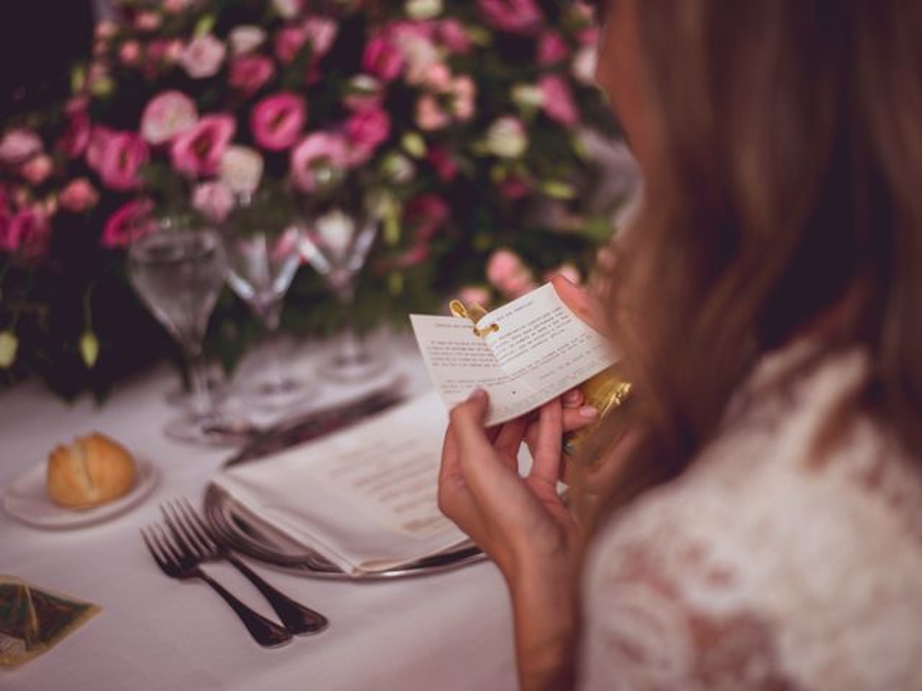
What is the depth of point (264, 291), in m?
1.52
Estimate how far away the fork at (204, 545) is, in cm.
112.7
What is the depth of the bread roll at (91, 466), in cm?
126.2
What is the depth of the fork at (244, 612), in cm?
110.9
